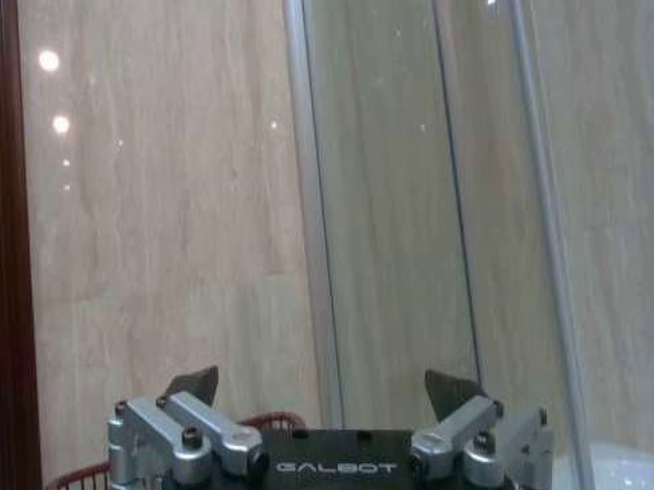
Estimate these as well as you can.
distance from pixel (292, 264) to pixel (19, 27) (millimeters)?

It comes to 554 millimeters.

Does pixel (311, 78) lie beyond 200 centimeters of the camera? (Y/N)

N

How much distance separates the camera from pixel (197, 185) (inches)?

It's roughly 30.8 inches from the lens.

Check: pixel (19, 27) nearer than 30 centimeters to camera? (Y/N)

N

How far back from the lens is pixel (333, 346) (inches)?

Somewhere near 32.4 inches.

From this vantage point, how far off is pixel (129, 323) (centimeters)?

Around 69.6 centimeters.

